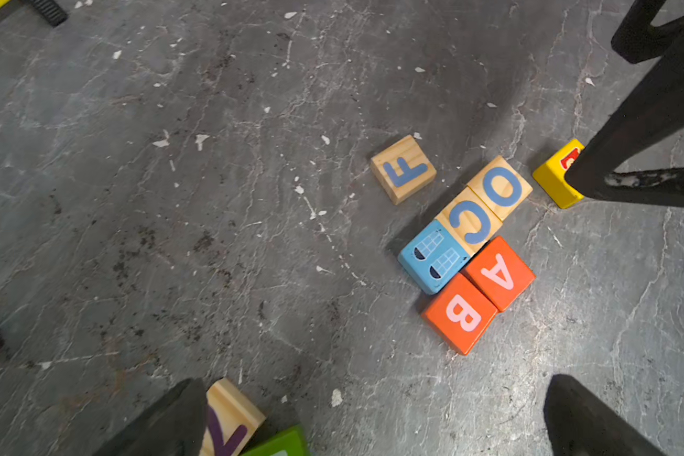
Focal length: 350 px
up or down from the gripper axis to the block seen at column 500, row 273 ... down
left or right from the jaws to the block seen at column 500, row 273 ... right
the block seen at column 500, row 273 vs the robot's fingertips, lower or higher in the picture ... higher
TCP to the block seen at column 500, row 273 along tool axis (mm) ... 97
